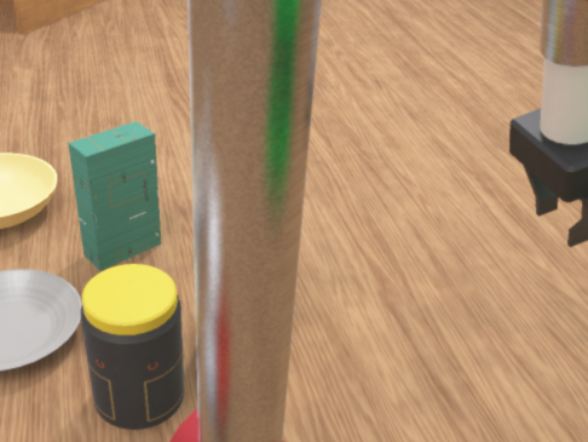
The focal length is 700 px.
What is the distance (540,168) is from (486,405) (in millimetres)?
294

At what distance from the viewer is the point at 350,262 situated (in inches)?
35.20

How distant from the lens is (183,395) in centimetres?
68.0

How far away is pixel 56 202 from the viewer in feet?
3.145

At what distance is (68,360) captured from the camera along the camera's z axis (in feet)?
2.367

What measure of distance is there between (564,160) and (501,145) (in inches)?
27.80

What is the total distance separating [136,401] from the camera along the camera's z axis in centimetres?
62.6

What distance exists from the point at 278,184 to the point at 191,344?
501mm

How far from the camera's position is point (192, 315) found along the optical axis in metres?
0.792

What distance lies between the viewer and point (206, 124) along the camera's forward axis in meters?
0.275

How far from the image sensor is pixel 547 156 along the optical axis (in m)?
0.511

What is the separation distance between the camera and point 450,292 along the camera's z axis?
2.816 ft

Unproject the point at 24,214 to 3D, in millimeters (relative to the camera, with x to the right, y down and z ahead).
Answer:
(-340, -8, 870)

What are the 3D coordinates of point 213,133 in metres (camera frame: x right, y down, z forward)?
(-0.031, -0.034, 0.273)

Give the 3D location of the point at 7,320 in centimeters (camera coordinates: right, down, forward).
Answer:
(-31.7, 11.0, 75.8)
